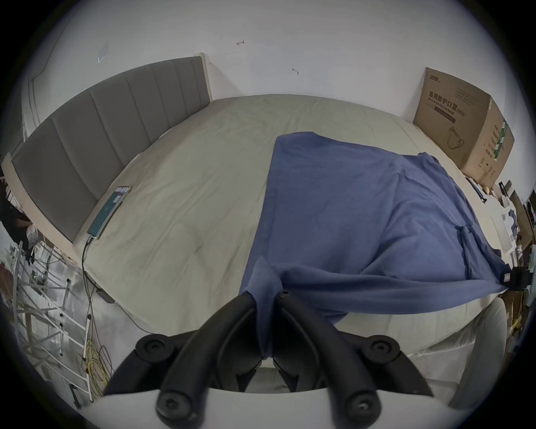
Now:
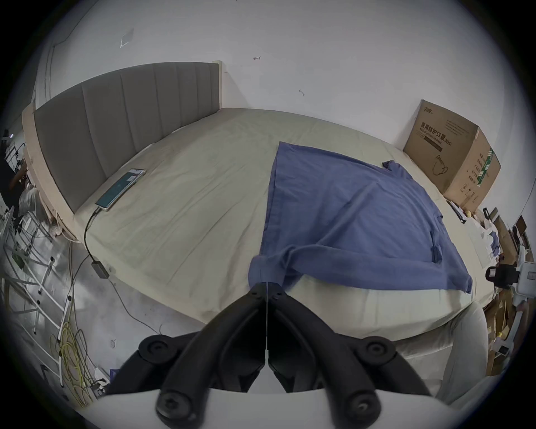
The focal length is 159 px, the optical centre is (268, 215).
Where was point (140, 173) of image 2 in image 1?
[125, 192]
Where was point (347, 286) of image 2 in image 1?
[365, 315]
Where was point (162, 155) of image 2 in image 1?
[148, 165]
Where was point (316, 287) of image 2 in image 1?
hidden
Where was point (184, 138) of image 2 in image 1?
[171, 141]
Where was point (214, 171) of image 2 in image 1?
[199, 176]
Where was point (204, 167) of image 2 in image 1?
[189, 173]
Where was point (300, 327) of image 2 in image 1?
on the gripper
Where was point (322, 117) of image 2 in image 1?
[322, 94]
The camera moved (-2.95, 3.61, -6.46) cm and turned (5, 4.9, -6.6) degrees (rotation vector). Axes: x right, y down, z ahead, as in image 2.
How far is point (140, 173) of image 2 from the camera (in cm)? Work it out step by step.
In image 1: (125, 192)
Lens distortion: too large to triangulate
Estimated depth ≈ 33.2 cm
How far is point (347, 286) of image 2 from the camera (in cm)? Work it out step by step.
In image 1: (365, 315)
Lens distortion: too large to triangulate
Estimated depth ≈ 19.9 cm
